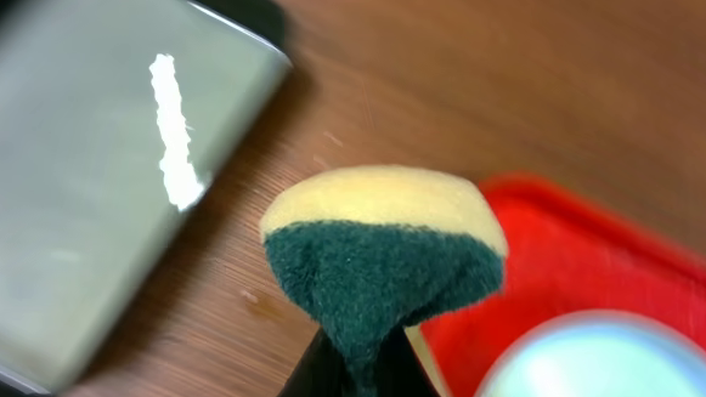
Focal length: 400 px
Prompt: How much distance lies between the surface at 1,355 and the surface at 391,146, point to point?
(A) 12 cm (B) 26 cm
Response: (B)

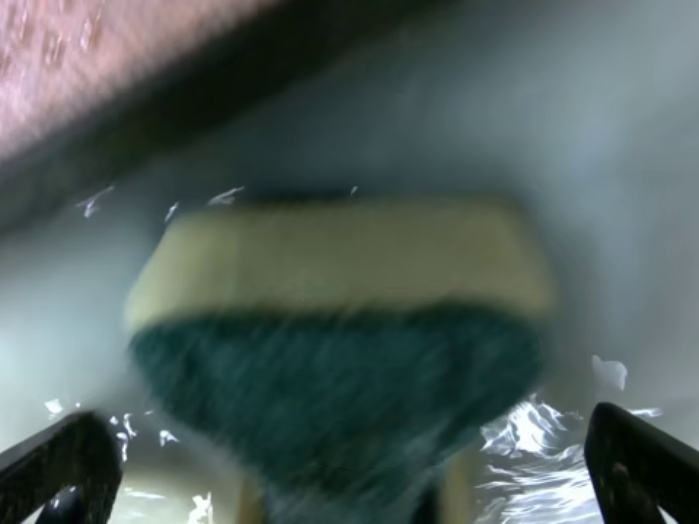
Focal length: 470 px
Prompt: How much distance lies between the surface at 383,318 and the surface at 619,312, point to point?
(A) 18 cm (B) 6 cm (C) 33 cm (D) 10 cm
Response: (B)

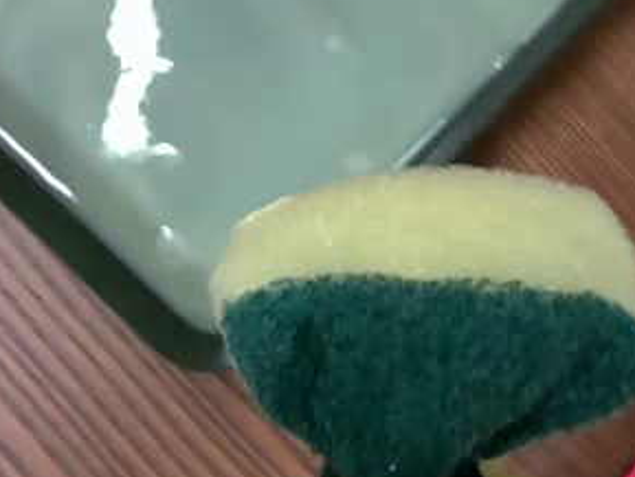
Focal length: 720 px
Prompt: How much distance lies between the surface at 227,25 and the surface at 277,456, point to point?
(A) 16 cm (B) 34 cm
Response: (A)

